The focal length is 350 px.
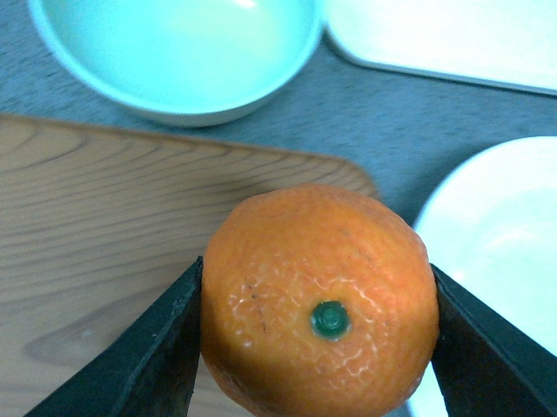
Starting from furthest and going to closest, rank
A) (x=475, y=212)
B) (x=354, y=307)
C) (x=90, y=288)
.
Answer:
(x=475, y=212), (x=90, y=288), (x=354, y=307)

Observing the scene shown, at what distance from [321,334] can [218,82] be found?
0.581 feet

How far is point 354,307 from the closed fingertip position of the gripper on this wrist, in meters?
0.03

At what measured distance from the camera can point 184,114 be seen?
0.491 ft

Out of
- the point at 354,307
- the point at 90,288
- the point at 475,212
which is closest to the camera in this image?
the point at 354,307

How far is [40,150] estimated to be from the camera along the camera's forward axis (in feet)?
0.59

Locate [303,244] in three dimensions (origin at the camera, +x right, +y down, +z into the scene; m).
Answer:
(0.006, 0.007, 0.080)

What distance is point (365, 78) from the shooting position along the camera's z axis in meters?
0.23

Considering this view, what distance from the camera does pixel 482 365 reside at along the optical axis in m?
0.07

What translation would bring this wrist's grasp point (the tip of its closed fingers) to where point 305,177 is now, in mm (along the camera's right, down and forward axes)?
(6, -39, 97)

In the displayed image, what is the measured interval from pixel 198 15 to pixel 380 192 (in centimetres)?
15.9

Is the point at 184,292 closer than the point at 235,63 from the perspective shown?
Yes

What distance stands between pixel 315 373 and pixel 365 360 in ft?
0.04

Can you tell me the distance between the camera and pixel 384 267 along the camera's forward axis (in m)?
0.08

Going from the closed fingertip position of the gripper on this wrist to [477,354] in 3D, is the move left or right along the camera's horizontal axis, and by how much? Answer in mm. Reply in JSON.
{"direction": "right", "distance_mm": 32}

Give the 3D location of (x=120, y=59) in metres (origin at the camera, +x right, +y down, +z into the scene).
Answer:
(-0.090, -0.089, 0.197)

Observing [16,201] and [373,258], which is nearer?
[373,258]

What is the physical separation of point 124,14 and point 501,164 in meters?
0.23

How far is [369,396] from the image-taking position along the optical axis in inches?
2.95

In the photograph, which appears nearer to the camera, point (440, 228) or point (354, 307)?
point (354, 307)

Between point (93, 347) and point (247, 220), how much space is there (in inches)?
4.94

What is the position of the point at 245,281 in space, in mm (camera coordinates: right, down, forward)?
(-7, 15, 79)

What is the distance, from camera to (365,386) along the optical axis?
0.245ft

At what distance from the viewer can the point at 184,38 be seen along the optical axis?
0.21 meters

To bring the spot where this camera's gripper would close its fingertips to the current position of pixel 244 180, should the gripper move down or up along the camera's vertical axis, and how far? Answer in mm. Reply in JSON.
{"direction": "up", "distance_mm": 37}

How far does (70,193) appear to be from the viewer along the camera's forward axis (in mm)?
177

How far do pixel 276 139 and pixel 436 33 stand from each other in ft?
0.48
